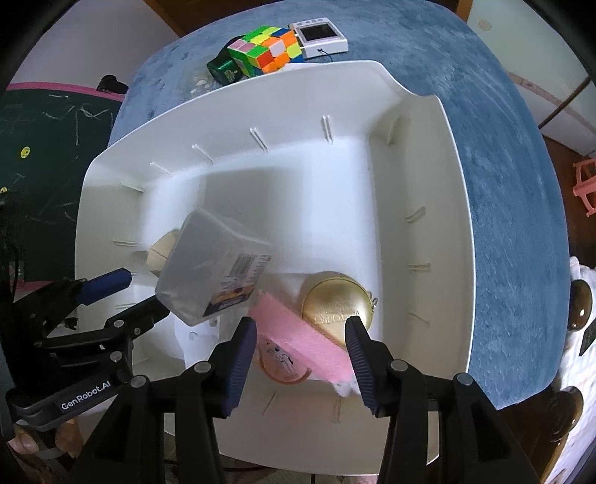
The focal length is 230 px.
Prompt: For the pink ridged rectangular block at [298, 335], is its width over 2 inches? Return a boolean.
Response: false

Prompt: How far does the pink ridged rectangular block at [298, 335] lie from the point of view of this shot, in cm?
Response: approximately 15.0 centimetres

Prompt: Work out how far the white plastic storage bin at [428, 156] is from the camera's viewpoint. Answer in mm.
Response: approximately 111 millimetres

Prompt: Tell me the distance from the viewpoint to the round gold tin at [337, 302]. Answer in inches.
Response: approximately 6.3 inches

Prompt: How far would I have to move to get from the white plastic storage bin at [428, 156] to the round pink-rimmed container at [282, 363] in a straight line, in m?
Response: approximately 0.174 metres

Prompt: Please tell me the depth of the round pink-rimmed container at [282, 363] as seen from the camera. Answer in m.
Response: approximately 0.164 metres

